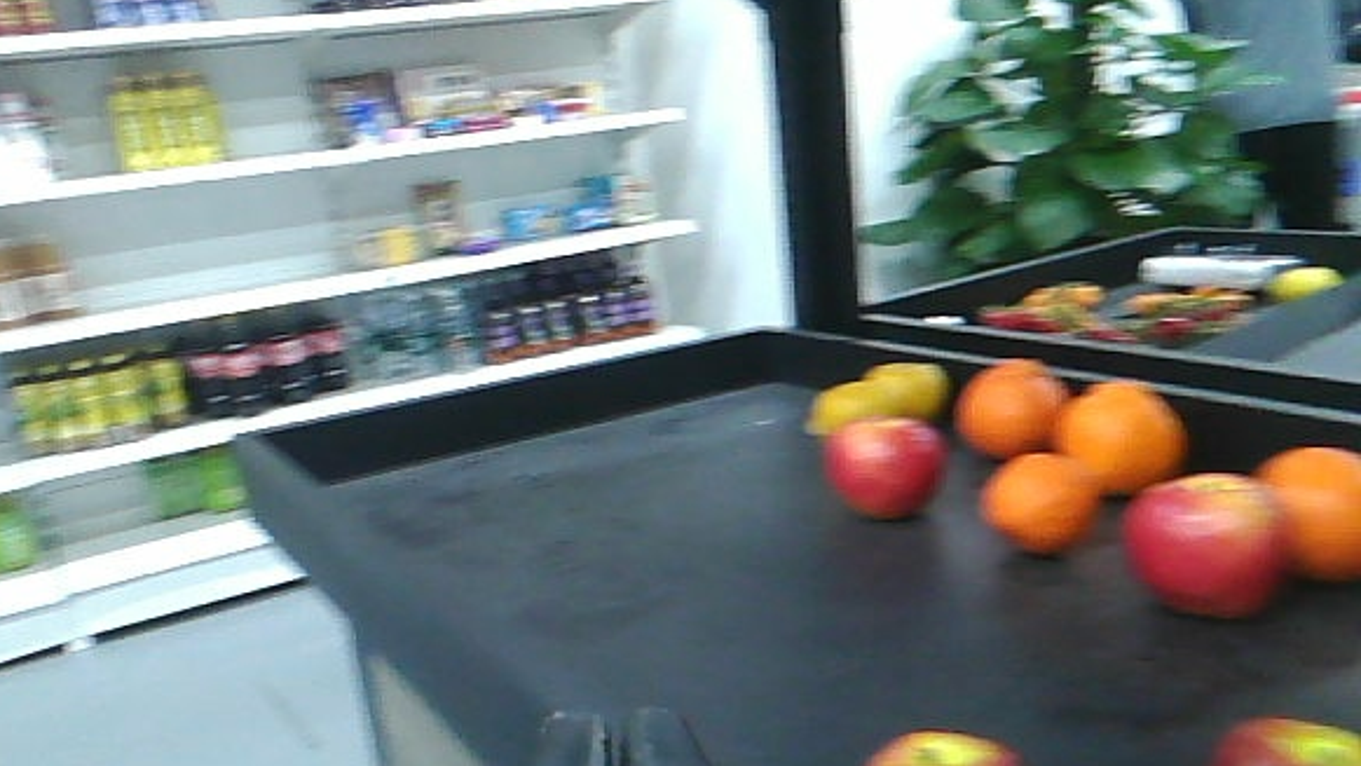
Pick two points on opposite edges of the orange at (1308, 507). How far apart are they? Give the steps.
Physical span ≈ 8.7 cm
Edges: (1308, 448), (1308, 575)
Apparent span = 575 - 448 = 127 px
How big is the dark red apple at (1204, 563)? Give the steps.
Physical span ≈ 9.2 cm
Edges: (1204, 474), (1204, 614)
Apparent span = 614 - 474 = 140 px
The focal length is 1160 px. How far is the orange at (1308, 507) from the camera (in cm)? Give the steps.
Depth = focal length · physical span / apparent span = 1160 · 8.7 / 127 = 79.5 cm
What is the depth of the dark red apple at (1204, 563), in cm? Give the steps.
Depth = focal length · physical span / apparent span = 1160 · 9.2 / 140 = 76.2 cm
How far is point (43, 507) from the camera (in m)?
2.924
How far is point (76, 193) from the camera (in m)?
2.538
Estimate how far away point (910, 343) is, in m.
1.445
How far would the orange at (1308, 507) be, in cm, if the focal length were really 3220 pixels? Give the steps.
Depth = focal length · physical span / apparent span = 3220 · 8.7 / 127 = 220.6 cm
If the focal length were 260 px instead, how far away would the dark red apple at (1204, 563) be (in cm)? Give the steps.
Depth = focal length · physical span / apparent span = 260 · 9.2 / 140 = 17.1 cm
